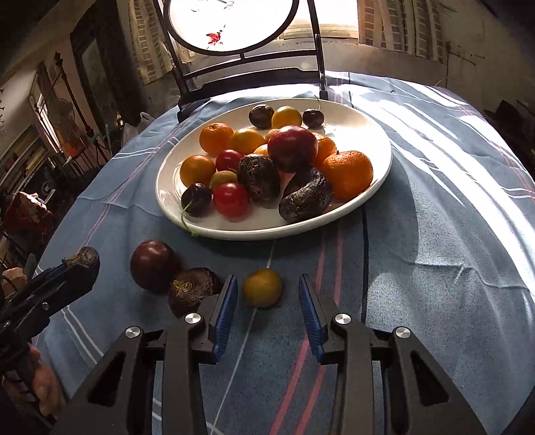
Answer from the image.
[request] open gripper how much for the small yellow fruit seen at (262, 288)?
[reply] Somewhere near 2.5 cm.
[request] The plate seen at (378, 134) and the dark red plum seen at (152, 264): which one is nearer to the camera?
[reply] The dark red plum is nearer the lens.
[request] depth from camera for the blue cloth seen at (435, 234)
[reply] About 12.3 cm from the camera.
